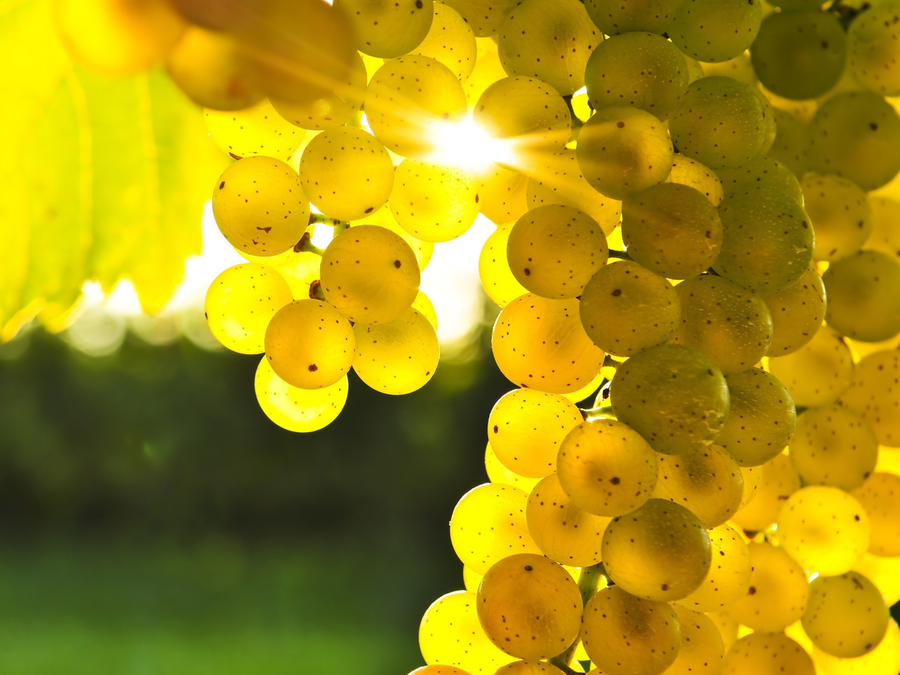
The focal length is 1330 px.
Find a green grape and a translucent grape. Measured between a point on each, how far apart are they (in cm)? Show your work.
Green grape: at (545, 345), depth ≈ 18.5 cm
Translucent grape: at (530, 607), depth ≈ 17.6 cm
Gap across the image ≈ 3.5 cm
Depth gap = 18.5 − 17.6 = 0.9 cm
Distance = √(gap across the image² + depth gap²) = √(3.5² + 0.9²) = 3.6 cm
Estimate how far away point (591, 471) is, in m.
0.172
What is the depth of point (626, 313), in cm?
17.6
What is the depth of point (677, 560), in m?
0.170
